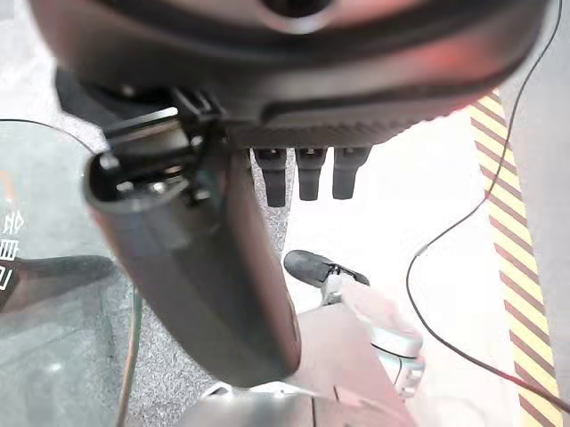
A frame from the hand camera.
Distance of point x=265, y=343 from the lens in centimeters? Tell me briefly. Answer: Point x=265, y=343 has a depth from the camera of 8.2 cm.
Distance of point x=517, y=47 from the lens in centimeters? Tell me briefly. Answer: Point x=517, y=47 has a depth from the camera of 4.6 cm.
Distance of point x=110, y=233 from the lens in centimeters? Tell me briefly. Answer: Point x=110, y=233 has a depth from the camera of 5.2 cm.
Distance of point x=509, y=256 from the lens in centimeters? Tell me briefly. Answer: Point x=509, y=256 has a depth from the camera of 61.9 cm.
Distance of point x=385, y=260 from the lens in centimeters? Tell me briefly. Answer: Point x=385, y=260 has a depth from the camera of 61.3 cm.
Distance of point x=230, y=245 from the lens in centimeters? Tell me briefly. Answer: Point x=230, y=245 has a depth from the camera of 6.2 cm.
